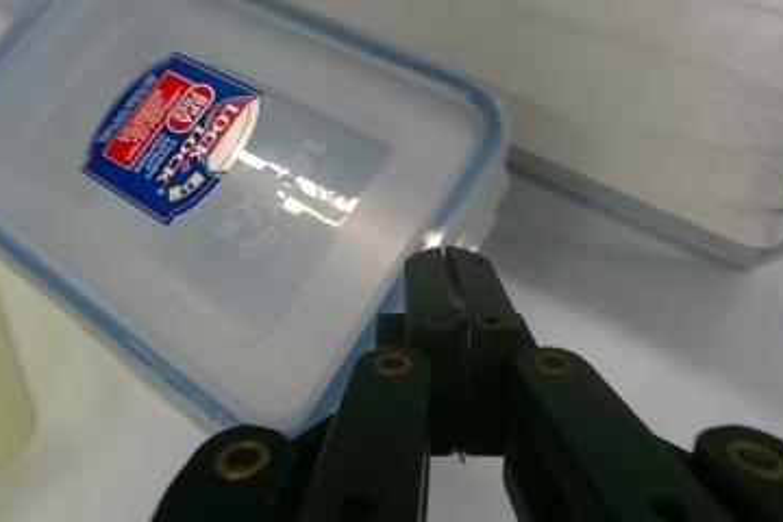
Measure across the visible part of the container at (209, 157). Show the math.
Actual size ≈ 12.0 cm
Opposite edges: (89, 320), (332, 27)
Size in the image = √((332 − 89)² + (320 − 27)²) = 381 px
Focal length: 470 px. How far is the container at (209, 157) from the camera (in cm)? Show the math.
Depth = focal length × actual size / size in the image = 470 × 12.0 / 381 = 14.8 cm
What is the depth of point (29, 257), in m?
0.152
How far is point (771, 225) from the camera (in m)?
0.168
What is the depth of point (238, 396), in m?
0.126
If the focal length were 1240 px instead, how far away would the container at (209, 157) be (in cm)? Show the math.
Depth = focal length × actual size / size in the image = 1240 × 12.0 / 381 = 39.1 cm
